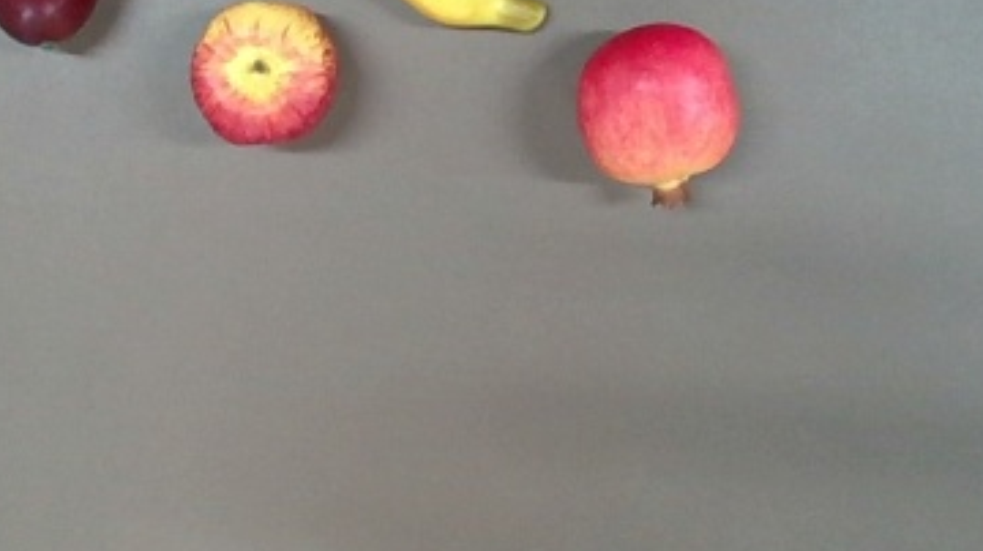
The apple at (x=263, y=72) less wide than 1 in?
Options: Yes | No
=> No
